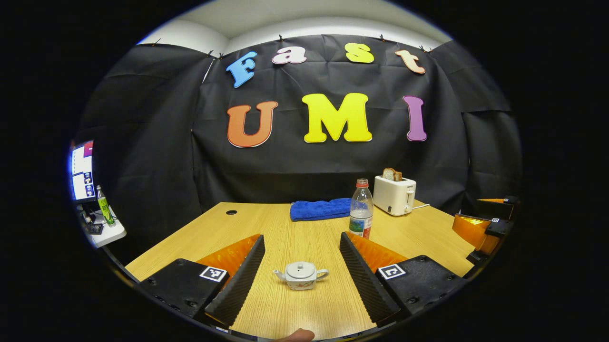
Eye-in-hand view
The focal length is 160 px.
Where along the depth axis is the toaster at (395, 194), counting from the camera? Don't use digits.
Fifty-two centimetres.
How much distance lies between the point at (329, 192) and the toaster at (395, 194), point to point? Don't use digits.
Thirty-three centimetres.
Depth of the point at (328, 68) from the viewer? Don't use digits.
Sixty-seven centimetres.
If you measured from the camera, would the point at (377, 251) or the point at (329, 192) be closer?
The point at (377, 251).
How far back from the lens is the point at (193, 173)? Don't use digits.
Seventy-six centimetres.
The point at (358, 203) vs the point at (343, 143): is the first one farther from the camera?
No.
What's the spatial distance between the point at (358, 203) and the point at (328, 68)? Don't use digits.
Eighty-five centimetres.
